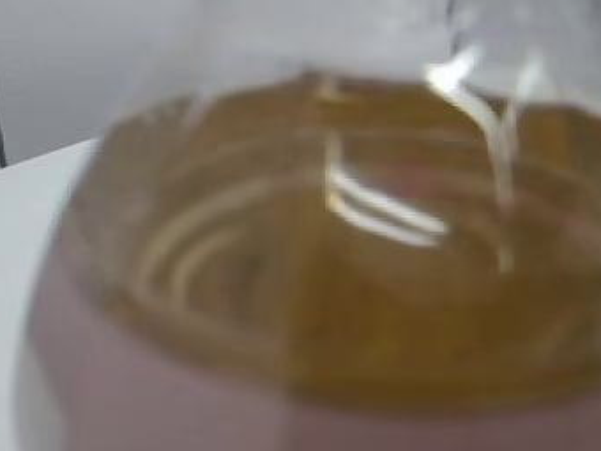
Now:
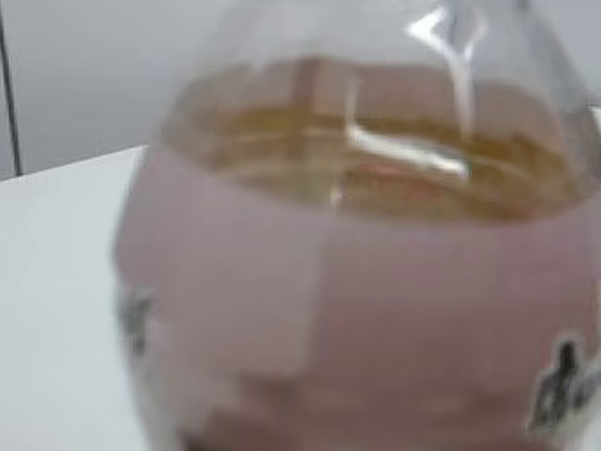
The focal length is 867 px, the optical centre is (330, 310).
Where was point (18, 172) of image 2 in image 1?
[2, 161]
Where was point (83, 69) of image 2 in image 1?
[66, 46]
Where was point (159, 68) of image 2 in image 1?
[149, 39]
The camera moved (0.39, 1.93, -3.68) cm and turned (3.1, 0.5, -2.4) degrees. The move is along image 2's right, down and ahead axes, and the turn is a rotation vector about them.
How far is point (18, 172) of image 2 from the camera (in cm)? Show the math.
Match in image 1: (2, 161)
Lens distortion: small
Without the rotation = (2, 161) rotated by (-3.1, -0.5, 2.4) degrees = (2, 195)
Disparity in y = 195 − 172 = 23 px
Pixels from centre = 195 − 310 = -115 px
Depth = (focal length × move down − pixels from centre × move ahead) ÷ disparity = (867 × 1.93 − (-115) × (-3.68)) ÷ 23 = (1673.31 − 423.2) ÷ 23 = 1250.11 ÷ 23 = 54.4 cm
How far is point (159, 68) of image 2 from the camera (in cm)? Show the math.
Match in image 1: (149, 39)
Lens distortion: small
Without the rotation = (149, 39) rotated by (-3.1, -0.5, 2.4) degrees = (154, 82)
Disparity in y = 82 − 68 = 14 px
Pixels from centre = 82 − 310 = -228 px
Depth = (focal length × move down − pixels from centre × move ahead) ÷ disparity = (867 × 1.93 − (-228) × (-3.68)) ÷ 14 = (1673.31 − 839.04) ÷ 14 = 834.27 ÷ 14 = 59.6 cm
